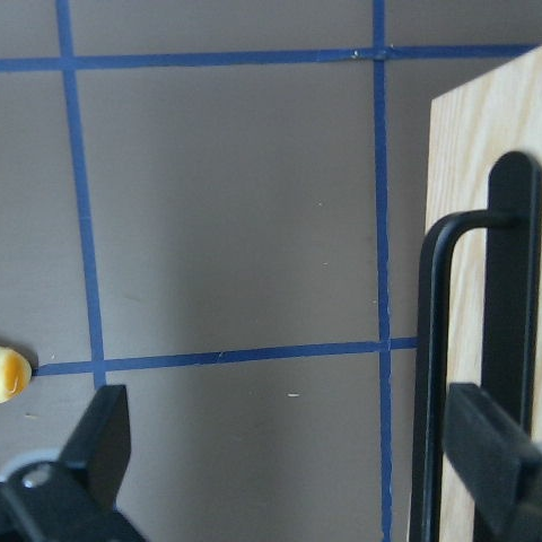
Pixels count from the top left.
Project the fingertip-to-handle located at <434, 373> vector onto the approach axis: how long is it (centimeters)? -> About 3.6 centimetres.
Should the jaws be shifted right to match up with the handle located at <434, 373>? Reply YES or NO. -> YES.
